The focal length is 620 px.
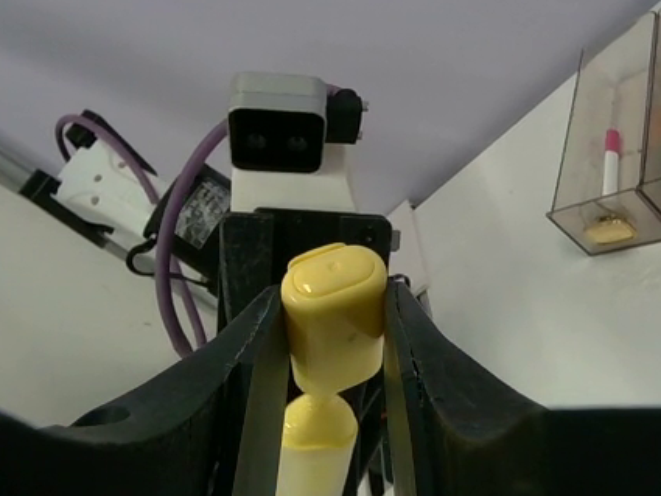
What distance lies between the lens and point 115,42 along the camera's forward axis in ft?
2.270

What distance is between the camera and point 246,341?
4.09 inches

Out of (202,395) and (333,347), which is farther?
(333,347)

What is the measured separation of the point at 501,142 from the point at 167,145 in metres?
0.413

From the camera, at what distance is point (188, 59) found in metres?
0.705

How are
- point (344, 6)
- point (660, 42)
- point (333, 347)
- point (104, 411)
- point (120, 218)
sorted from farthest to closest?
point (344, 6), point (660, 42), point (120, 218), point (333, 347), point (104, 411)

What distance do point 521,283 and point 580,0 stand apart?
1.125 feet

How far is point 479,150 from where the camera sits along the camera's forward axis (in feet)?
2.548

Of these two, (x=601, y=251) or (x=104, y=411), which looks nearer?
(x=104, y=411)

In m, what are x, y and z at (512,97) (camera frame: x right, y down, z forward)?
(0.223, -0.185, 0.735)

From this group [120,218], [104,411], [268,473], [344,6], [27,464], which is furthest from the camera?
[344,6]

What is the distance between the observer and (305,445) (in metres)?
0.166

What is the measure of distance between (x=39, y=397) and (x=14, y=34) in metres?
0.587

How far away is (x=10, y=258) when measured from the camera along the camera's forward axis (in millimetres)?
850

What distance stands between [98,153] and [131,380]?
602mm

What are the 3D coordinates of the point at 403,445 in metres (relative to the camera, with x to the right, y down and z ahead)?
(0.010, 0.027, 0.085)

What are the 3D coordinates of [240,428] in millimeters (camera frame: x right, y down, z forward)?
(-12, 24, 84)

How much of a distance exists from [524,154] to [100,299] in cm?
62.5

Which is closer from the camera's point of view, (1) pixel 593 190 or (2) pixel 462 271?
(1) pixel 593 190

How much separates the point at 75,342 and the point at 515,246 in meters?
0.682

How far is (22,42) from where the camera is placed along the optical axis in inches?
27.22

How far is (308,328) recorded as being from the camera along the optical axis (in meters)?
0.134

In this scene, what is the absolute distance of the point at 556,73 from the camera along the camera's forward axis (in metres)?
0.717
